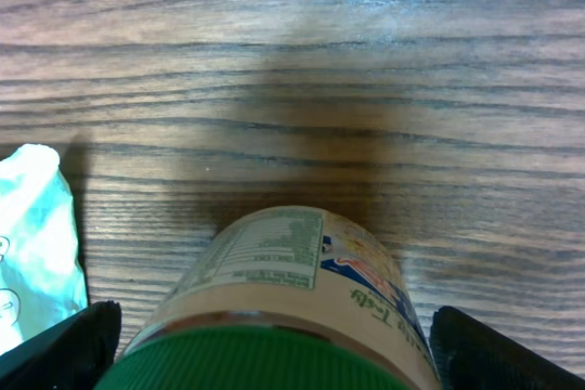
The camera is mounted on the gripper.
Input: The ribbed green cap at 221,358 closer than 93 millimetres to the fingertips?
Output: Yes.
